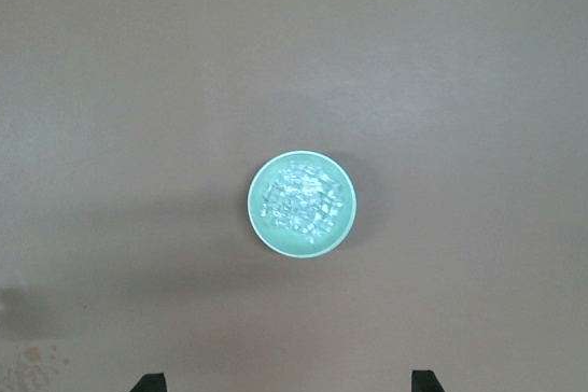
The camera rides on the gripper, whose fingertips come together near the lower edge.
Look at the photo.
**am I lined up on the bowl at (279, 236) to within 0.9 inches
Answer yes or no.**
no

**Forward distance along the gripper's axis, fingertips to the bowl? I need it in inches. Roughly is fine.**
about 15 inches

